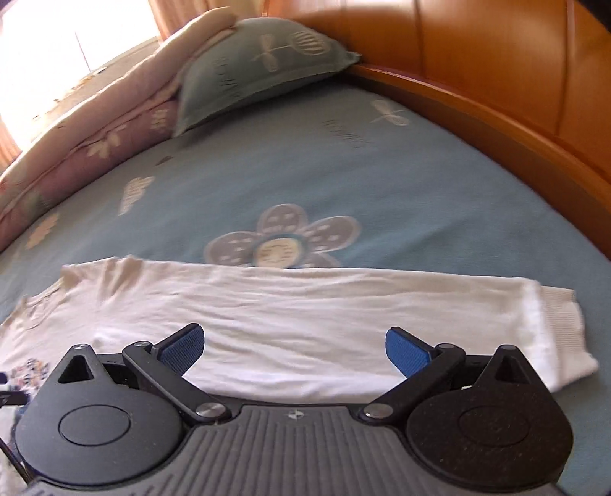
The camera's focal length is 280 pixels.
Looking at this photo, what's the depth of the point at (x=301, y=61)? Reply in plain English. Looking through the camera, the point at (x=301, y=61) is about 51.6 cm away.
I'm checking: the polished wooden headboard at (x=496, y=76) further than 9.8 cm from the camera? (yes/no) Yes
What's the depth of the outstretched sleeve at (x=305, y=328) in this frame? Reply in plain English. Looking through the camera, the outstretched sleeve at (x=305, y=328) is about 21.0 cm away.
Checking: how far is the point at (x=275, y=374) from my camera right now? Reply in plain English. From the lens, the point at (x=275, y=374) is about 18.9 cm away.
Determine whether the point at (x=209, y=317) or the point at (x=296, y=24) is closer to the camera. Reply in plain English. Of the point at (x=209, y=317) and the point at (x=296, y=24), the camera is closer to the point at (x=209, y=317).
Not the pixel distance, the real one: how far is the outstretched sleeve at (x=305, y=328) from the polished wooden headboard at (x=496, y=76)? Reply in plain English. A string stretched from the outstretched sleeve at (x=305, y=328) to the polished wooden headboard at (x=496, y=76) would measure 37.8 cm.
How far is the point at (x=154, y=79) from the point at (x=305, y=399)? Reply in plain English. A string stretched from the point at (x=154, y=79) to the point at (x=305, y=399) would measure 80.0 cm.
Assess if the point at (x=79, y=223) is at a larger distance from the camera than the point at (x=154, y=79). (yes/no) No
